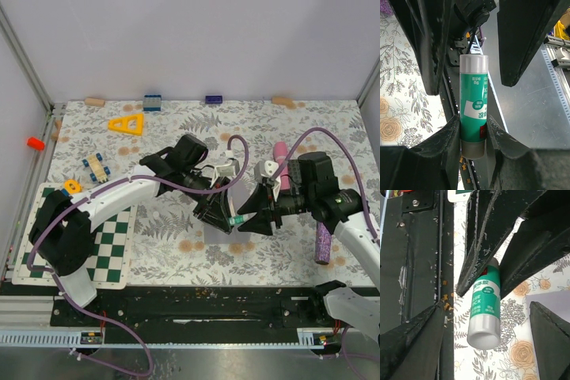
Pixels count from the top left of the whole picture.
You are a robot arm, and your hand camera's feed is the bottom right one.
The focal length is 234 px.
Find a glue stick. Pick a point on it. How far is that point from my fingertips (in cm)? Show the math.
Where the fingertips would meet: pixel (486, 307), depth: about 14.9 cm
Glue stick: pixel (484, 302), depth: about 14.3 cm
Ahead = object depth - fingertip depth = 14.3 - 14.9 = -0.6 cm
Right of the fingertips: about -0.1 cm
Down from the fingertips: about -0.4 cm
Total distance = sqrt(ahead^2 + right^2 + down^2) = sqrt((-0.6)^2 + (-0.1)^2 + (-0.4)^2) = 0.7 cm
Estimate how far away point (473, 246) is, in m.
0.18
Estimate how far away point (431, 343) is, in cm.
11.4
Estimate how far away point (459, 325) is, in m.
0.38
